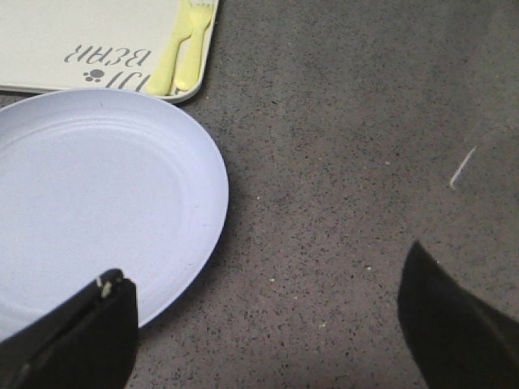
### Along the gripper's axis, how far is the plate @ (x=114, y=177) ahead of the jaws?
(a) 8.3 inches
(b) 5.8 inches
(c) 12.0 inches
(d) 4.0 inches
a

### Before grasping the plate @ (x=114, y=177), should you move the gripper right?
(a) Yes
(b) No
b

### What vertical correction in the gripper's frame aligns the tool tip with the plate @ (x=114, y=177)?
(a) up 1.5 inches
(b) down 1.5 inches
b

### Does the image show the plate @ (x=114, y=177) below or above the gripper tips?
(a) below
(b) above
b

